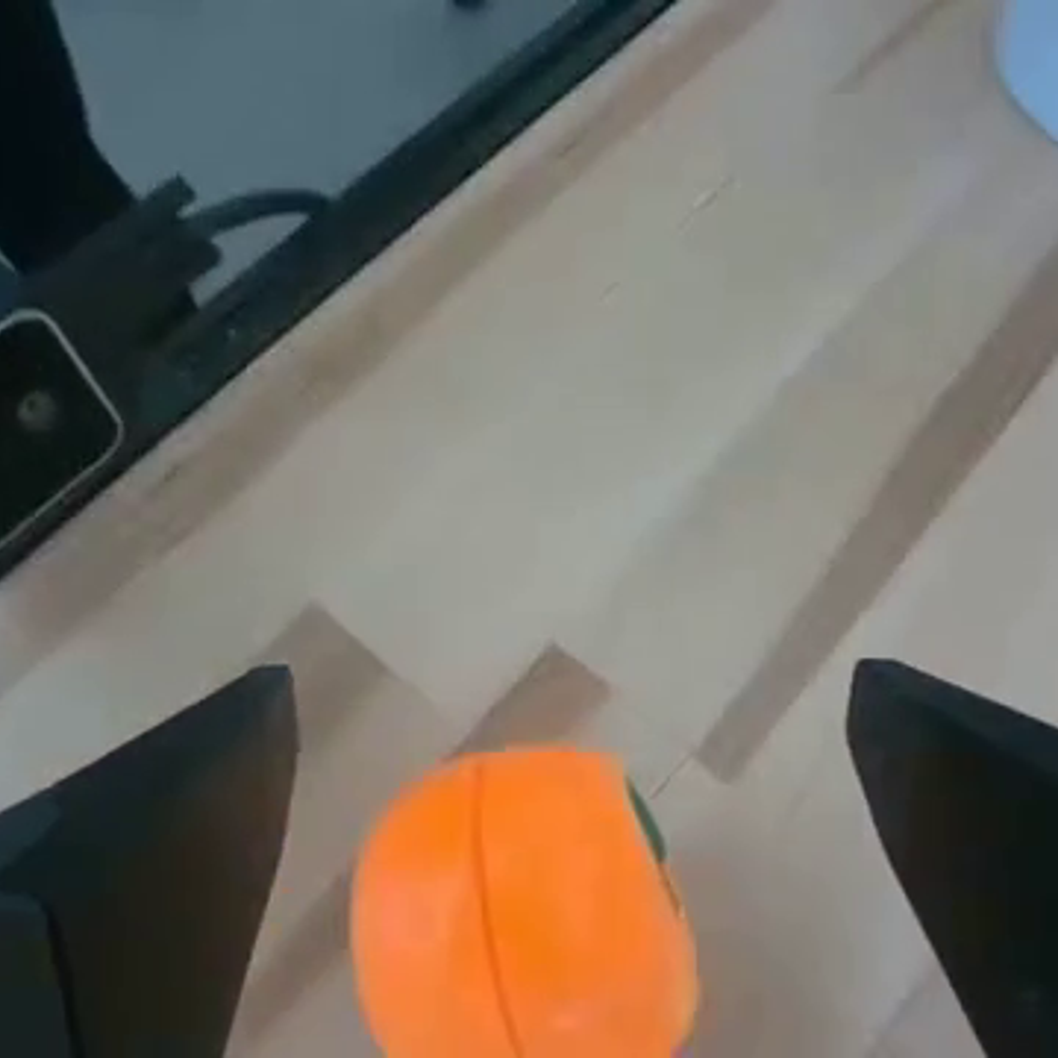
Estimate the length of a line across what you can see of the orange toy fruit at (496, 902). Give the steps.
Real size ≈ 4.8 cm
Edge pixels: (351, 902), (677, 902)
Size in pixels = 677 - 351 = 326 px
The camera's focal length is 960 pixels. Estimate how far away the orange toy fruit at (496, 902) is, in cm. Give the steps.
Distance from the camera = focal length × real size / size in pixels = 960 × 4.8 / 326 = 14.1 cm
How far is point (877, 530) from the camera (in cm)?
20.2
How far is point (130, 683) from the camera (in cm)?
19.2
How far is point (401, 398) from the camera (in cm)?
22.0
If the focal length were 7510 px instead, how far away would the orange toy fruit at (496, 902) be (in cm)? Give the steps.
Distance from the camera = focal length × real size / size in pixels = 7510 × 4.8 / 326 = 110.6 cm
